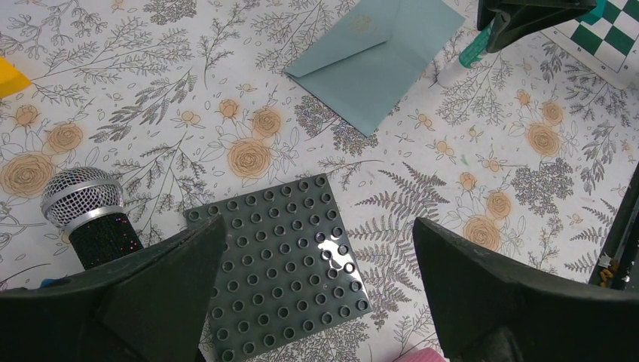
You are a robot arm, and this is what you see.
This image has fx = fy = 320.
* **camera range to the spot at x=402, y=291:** 28.9 centimeters
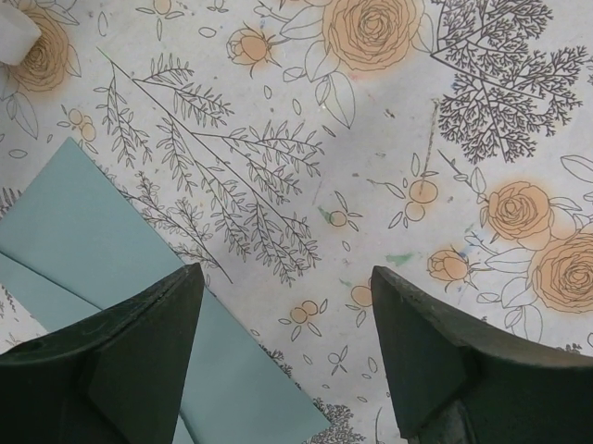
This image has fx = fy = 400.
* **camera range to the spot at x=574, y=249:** 18.2 centimeters
